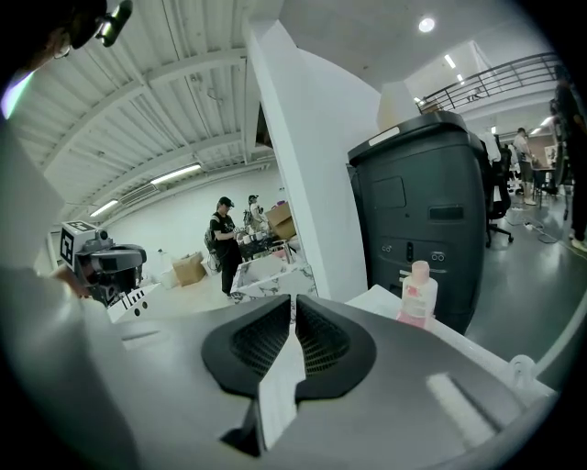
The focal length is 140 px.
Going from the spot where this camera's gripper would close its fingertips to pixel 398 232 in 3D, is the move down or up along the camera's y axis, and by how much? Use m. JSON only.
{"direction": "up", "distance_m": 0.042}

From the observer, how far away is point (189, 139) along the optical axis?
77.06 inches

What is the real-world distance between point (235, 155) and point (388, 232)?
3.625 meters

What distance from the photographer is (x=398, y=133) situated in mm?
328

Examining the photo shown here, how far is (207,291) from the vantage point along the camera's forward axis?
2.463 meters

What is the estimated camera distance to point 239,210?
3837 mm

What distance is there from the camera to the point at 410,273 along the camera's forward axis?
18.70 inches

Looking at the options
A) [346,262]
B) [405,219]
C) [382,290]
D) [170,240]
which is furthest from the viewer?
[170,240]

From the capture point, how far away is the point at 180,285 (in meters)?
3.046

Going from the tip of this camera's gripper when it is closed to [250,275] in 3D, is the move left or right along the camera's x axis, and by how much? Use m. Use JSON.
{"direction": "left", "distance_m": 0.329}

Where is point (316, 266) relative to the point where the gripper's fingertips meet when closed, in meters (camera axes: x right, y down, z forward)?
(0.130, 0.129, 0.563)

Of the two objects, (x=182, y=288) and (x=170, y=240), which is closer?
(x=182, y=288)

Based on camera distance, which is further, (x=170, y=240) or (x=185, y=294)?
(x=170, y=240)

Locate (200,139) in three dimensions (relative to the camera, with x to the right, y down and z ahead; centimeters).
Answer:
(-177.4, -176.2, 211.0)

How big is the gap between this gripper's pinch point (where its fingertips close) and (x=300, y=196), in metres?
0.538

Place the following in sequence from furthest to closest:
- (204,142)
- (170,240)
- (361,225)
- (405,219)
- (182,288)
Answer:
(170,240)
(182,288)
(204,142)
(361,225)
(405,219)

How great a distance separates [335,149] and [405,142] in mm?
294

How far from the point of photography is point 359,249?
0.641m

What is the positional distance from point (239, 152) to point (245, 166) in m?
0.552

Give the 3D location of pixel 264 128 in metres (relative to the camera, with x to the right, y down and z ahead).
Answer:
(-0.553, -2.036, 2.408)

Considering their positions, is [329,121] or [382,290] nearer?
[382,290]

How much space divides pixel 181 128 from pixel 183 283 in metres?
3.492

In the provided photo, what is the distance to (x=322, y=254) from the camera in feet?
1.917

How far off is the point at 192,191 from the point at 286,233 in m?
3.496

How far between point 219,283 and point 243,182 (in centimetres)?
278.9

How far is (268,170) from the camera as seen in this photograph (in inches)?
156.16

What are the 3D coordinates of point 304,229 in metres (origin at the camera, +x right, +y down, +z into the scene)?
(0.063, -0.005, 0.680)
